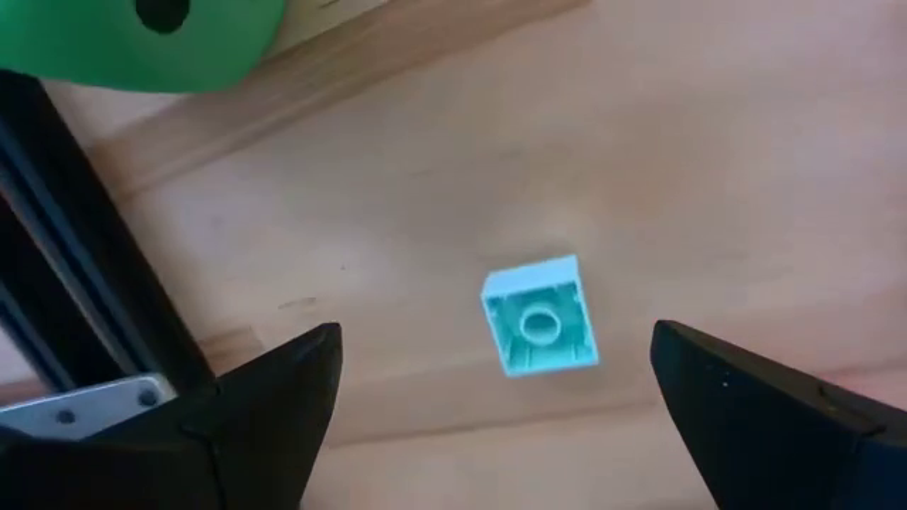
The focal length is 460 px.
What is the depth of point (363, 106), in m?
0.158
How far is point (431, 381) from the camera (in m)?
0.196
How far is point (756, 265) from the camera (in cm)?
15.1
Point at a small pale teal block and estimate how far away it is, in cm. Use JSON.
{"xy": [533, 299], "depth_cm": 15.2}
